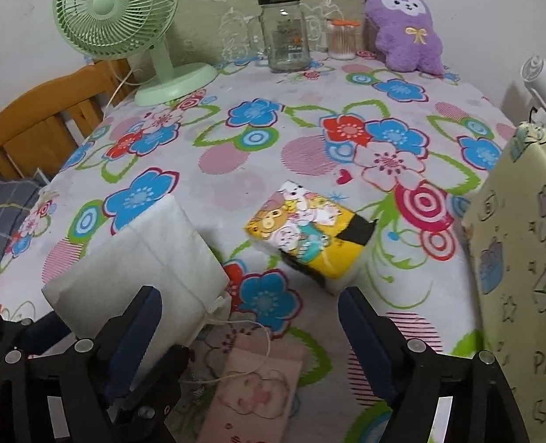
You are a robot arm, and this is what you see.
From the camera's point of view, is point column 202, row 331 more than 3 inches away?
yes
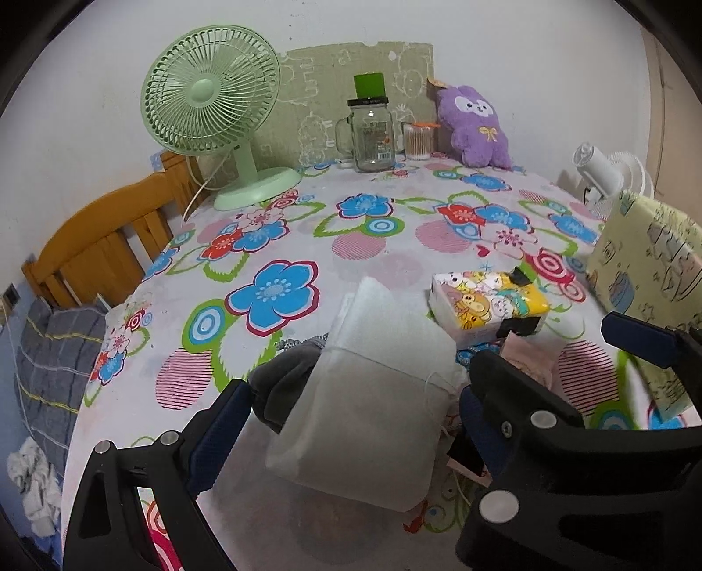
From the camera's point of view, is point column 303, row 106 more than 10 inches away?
yes
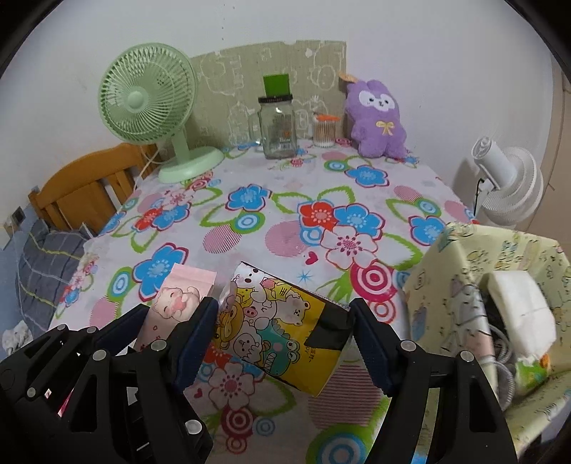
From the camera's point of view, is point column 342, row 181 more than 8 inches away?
yes
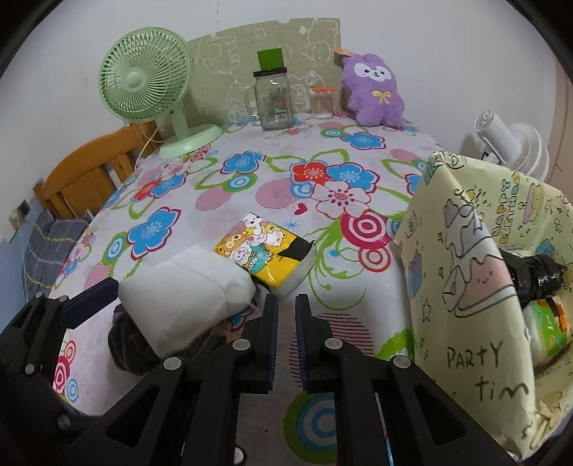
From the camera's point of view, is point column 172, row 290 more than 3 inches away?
yes
